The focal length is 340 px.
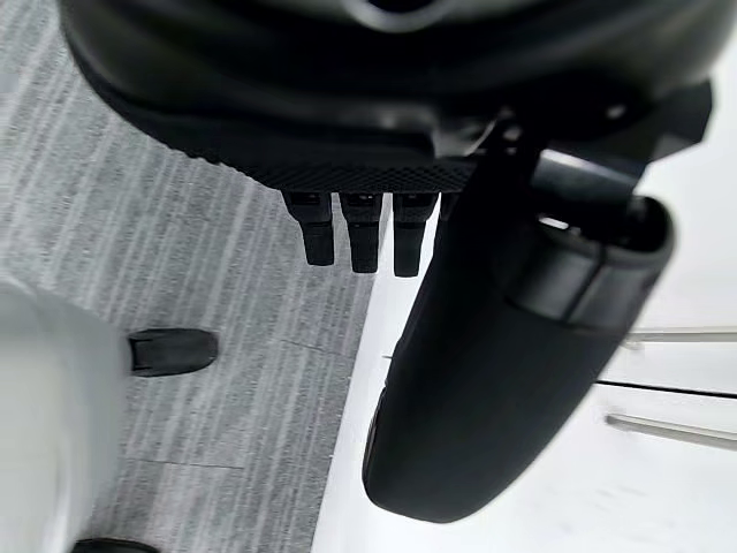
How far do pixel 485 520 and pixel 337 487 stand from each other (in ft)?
1.112

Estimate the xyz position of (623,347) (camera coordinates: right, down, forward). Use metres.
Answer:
(0.187, 0.043, 0.269)

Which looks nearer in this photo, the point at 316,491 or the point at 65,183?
the point at 65,183

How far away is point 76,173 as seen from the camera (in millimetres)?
494

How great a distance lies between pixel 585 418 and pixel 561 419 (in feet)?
0.875

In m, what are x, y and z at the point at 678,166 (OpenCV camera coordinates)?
(0.235, -0.100, 0.273)

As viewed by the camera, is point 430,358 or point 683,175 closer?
point 430,358

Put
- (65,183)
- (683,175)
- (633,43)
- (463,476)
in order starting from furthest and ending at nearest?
(65,183) → (683,175) → (463,476) → (633,43)

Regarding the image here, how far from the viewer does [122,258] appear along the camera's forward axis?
513 millimetres

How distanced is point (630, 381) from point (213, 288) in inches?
22.21

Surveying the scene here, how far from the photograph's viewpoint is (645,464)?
0.236m

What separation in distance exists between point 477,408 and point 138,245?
61.5 cm

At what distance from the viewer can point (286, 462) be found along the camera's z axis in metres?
0.595

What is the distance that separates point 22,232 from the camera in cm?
46.1

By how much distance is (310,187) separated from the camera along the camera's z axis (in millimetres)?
77

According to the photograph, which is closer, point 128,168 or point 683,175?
point 683,175

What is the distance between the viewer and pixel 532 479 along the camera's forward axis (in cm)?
30.0

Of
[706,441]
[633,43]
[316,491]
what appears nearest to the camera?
[633,43]

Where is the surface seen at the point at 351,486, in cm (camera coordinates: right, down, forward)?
(-5.3, 31.5, 55.7)

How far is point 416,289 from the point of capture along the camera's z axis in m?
0.566

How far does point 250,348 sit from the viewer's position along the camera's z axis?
585 millimetres

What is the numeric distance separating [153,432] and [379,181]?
23.93 inches

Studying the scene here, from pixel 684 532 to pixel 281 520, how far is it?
1.883 ft
